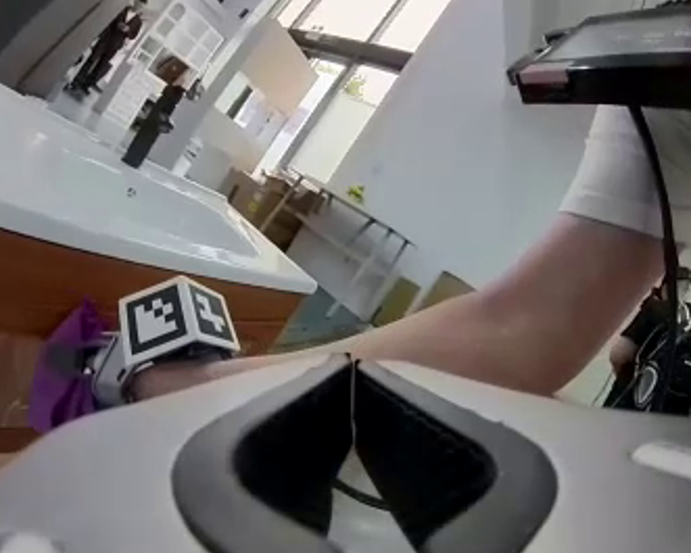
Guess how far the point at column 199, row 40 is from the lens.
approximately 3610 millimeters

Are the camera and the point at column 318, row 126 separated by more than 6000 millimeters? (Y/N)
N

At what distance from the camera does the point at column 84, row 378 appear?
approximately 250 millimeters

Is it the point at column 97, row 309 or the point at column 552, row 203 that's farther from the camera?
the point at column 552, row 203

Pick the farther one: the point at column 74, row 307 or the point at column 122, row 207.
the point at column 122, row 207

